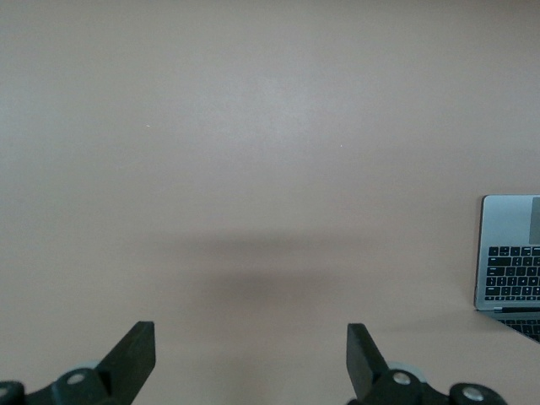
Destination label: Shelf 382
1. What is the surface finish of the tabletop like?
The tabletop is smooth and plain, with a soft sheen and only a few tiny specks.
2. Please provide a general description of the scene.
The view shows a largely empty, pale beige surface with soft shadows across it. Part of an electronic device with a keyboard is visible at the right edge. Two dark gripper fingers extend into the view from the bottom.
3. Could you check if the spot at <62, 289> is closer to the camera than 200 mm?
no
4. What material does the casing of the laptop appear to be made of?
Silver-grey metal
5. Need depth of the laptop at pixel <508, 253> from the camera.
575 mm
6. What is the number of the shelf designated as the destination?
The designated destination is shelf number 382.
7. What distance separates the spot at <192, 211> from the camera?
570 mm
